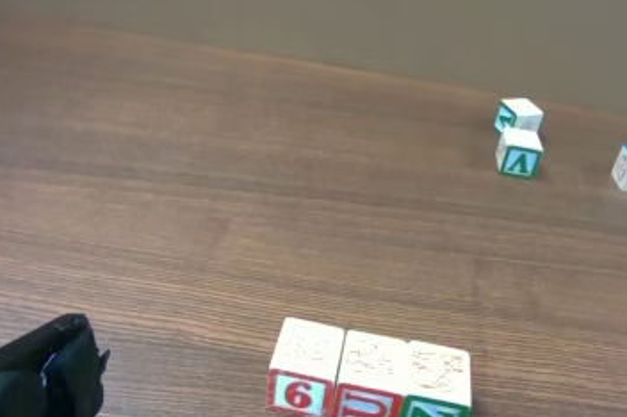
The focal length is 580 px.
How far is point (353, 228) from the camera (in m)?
0.388
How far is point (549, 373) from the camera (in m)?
0.310
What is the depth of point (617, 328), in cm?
34.8
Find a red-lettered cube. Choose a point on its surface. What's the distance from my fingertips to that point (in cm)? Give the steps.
Where the fingertips would meet: pixel (375, 345), depth ~ 9.5 cm
Red-lettered cube: pixel (373, 360), depth ~ 26.3 cm
Forward = object depth - fingertip depth = 26.3 - 9.5 = 16.8 cm
Right of the fingertips ~ -0.3 cm
Down from the fingertips ~ 6.6 cm
Distance = sqrt(forward**2 + right**2 + down**2) = sqrt(16.8**2 + (-0.3)**2 + 6.6**2) = 18.1 cm
